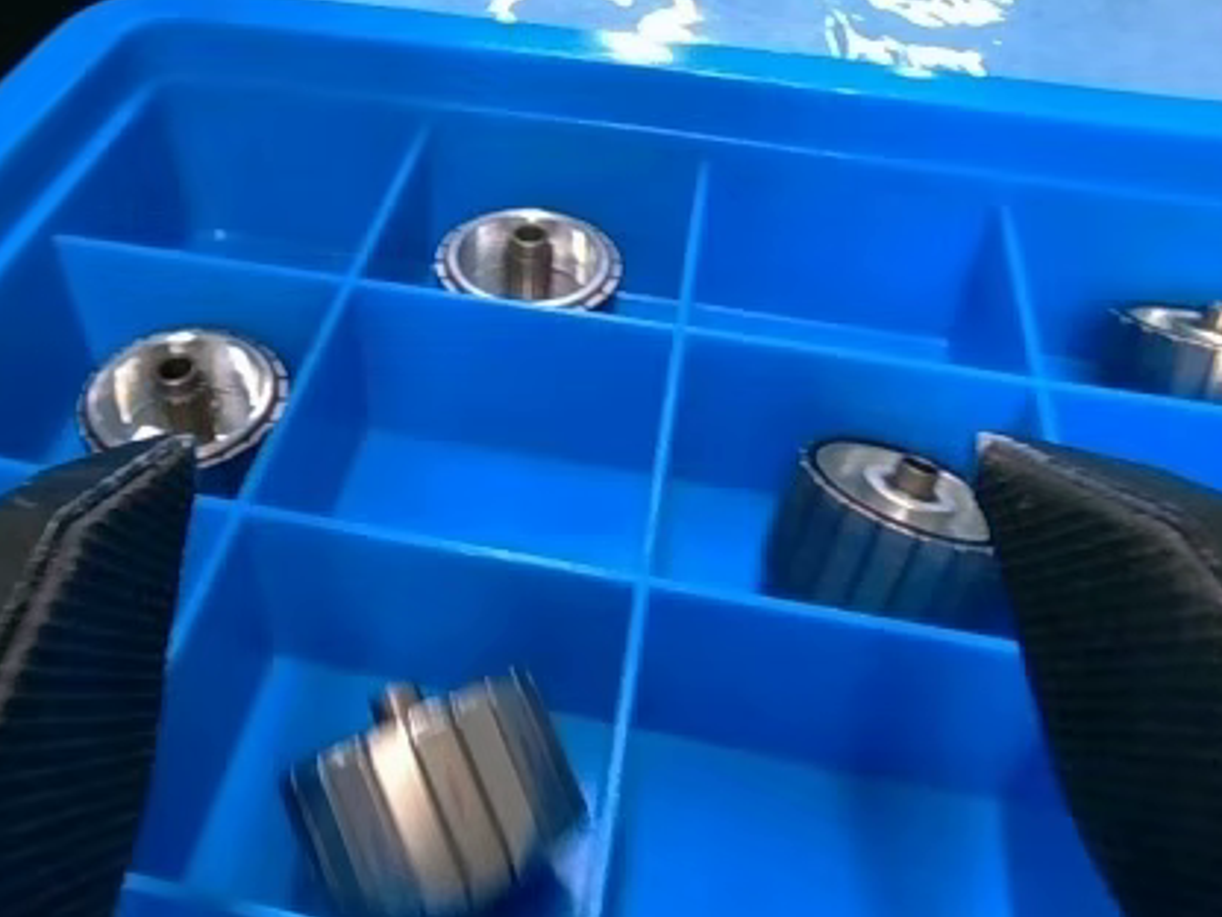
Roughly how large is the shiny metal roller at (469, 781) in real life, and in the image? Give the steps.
Real span ≈ 3.3 cm
Opposite edges: (313, 860), (557, 737)
Span in the image = √((557 − 313)² + (860 − 737)²) = 273 px
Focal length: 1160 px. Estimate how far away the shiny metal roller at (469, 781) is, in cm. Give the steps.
Depth = focal length × real span ÷ span in the image = 1160 × 3.3 ÷ 273 = 14.0 cm
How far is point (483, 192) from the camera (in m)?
0.231
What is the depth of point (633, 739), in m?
0.167
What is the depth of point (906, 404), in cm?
18.3
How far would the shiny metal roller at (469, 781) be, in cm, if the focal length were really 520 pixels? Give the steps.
Depth = focal length × real span ÷ span in the image = 520 × 3.3 ÷ 273 = 6.3 cm
